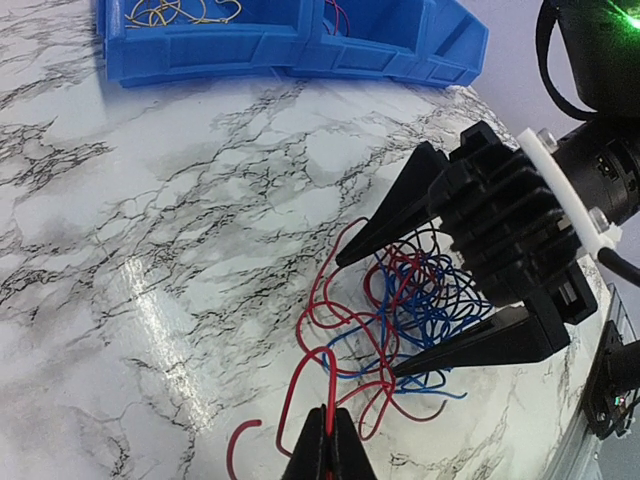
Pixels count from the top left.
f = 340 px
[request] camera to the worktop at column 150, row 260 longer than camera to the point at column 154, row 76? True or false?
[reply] False.
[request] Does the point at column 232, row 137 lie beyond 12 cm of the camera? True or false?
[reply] True.
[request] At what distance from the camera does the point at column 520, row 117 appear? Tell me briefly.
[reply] 50.4 cm.
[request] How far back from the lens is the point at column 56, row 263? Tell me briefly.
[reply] Roughly 14.0 cm.
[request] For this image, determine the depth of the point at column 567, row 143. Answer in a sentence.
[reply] Its depth is about 13.2 cm.
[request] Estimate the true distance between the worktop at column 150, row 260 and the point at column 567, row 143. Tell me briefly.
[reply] Looks like 22.4 cm.
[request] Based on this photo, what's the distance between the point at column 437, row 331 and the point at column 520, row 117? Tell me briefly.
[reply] About 48.6 cm, straight-line.
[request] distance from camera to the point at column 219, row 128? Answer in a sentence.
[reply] I'd say 22.7 cm.
